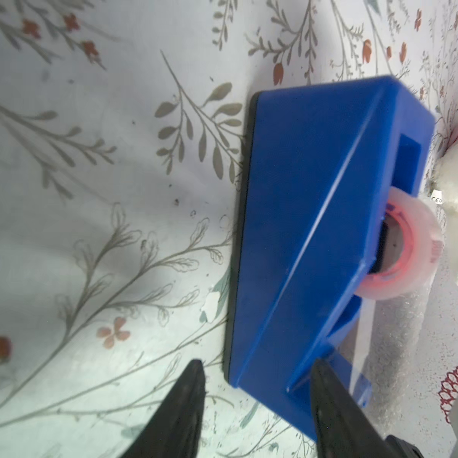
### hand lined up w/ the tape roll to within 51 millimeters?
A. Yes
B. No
B

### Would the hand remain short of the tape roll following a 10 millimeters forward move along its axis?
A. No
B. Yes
B

